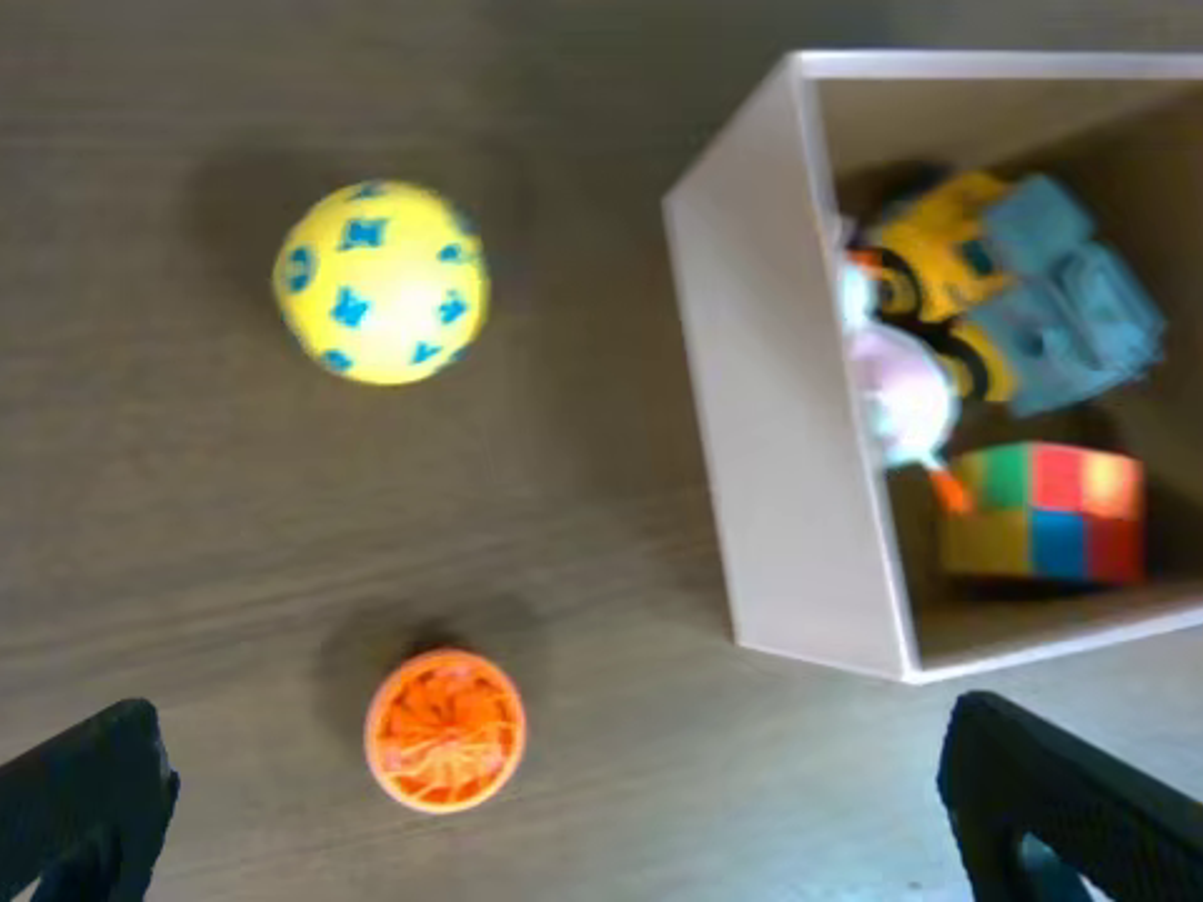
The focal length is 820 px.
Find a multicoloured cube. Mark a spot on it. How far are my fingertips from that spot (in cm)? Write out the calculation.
Where the fingertips would meet: at (556, 741), depth ≈ 9.5 cm
Multicoloured cube: at (1048, 527), depth ≈ 30.0 cm
Forward = object depth − fingertip depth = 30.0 − 9.5 = 20.5 cm
Right of the fingertips ≈ 18.1 cm
Down from the fingertips ≈ -0.6 cm
Distance = √(forward² + right² + down²) = √(20.5² + 18.1² + (-0.6)²) = 27.4 cm
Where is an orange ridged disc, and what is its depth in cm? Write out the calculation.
Position in the image: (447, 725)
Opposite edges: (387, 790), (502, 675)
Span in pixels = √((502 − 387)² + (790 − 675)²) = 163 px
Physical span ≈ 5.1 cm
Depth = focal length × physical span / span in pixels = 820 × 5.1 / 163 = 25.7 cm
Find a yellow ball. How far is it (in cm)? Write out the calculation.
Position in the image: (379, 284)
Opposite edges: (310, 210), (457, 357)
Span in pixels = √((457 − 310)² + (357 − 210)²) = 208 px
Physical span ≈ 6.3 cm
Depth = focal length × physical span / span in pixels = 820 × 6.3 / 208 = 24.8 cm
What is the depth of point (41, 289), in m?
0.28
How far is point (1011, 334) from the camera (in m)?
0.31
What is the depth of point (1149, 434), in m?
0.34
